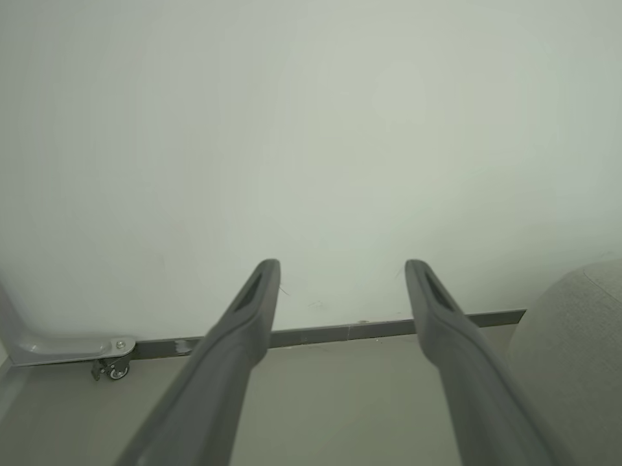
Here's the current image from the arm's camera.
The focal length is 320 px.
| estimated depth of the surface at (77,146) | 54 cm |
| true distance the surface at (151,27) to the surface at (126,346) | 57 cm |
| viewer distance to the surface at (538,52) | 51 cm |
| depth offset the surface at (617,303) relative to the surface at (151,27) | -11 cm |
